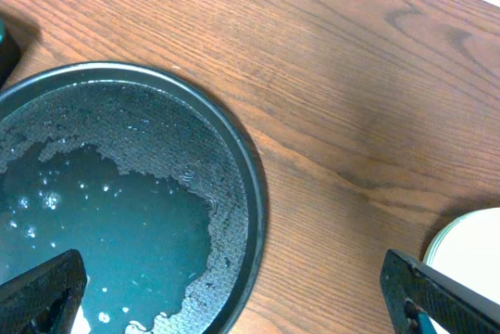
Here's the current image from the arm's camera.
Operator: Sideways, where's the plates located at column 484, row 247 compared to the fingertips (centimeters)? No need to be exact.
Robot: Right: 30cm
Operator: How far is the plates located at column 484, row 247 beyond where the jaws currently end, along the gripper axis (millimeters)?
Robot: ~209mm
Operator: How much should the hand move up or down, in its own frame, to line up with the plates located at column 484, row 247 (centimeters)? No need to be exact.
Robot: Down: 16cm
